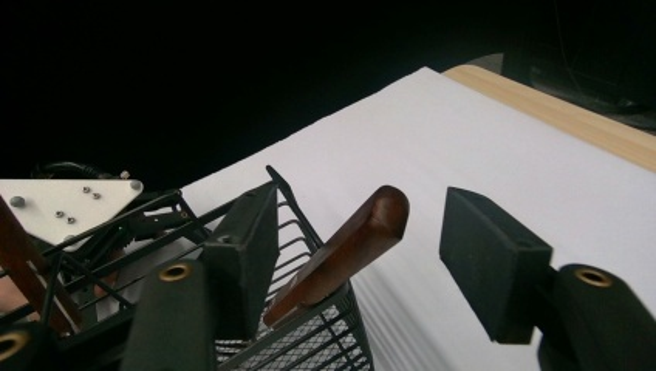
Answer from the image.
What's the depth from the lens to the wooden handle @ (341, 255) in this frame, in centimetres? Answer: 10.2 cm
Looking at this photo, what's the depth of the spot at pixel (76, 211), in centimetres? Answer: 21.1 cm
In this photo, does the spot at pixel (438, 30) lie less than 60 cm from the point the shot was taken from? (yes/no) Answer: no
